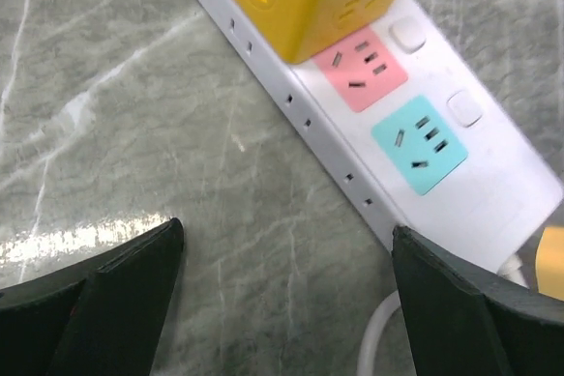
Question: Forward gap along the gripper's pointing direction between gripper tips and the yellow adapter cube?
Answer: 1.4 inches.

